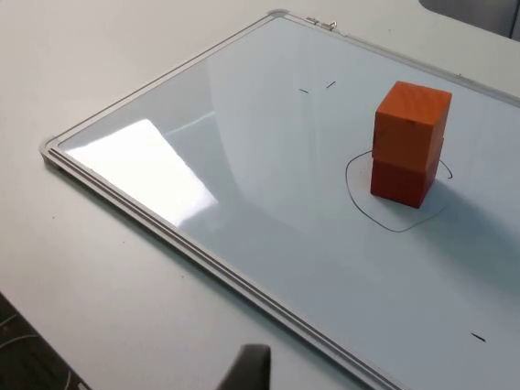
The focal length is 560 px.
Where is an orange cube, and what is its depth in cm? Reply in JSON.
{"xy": [412, 114], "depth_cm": 46.0}
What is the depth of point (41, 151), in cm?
60.1
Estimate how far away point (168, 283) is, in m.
0.49
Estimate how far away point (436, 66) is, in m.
0.70
